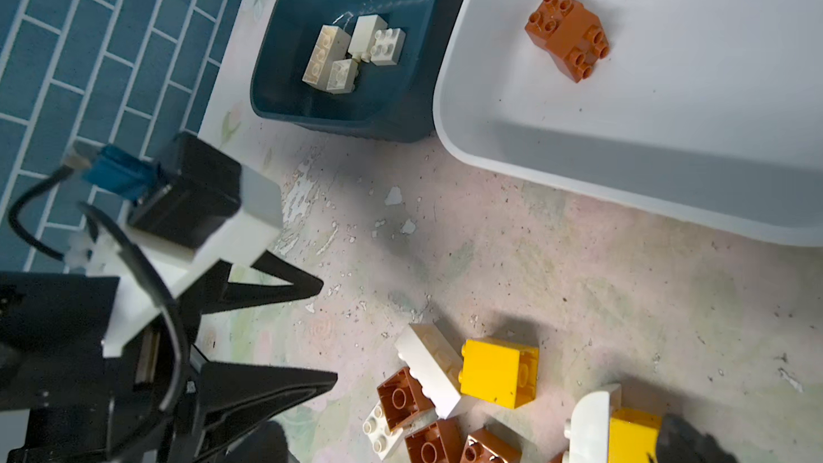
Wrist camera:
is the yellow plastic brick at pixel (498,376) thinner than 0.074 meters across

yes

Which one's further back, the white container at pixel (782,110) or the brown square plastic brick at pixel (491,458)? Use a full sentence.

For the white container at pixel (782,110) versus the brown square plastic brick at pixel (491,458), the deeper object is the brown square plastic brick.

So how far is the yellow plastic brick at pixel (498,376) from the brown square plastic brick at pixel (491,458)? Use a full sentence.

In the real scene, the yellow plastic brick at pixel (498,376) and the brown square plastic brick at pixel (491,458) are separated by 0.050 meters, point to point.

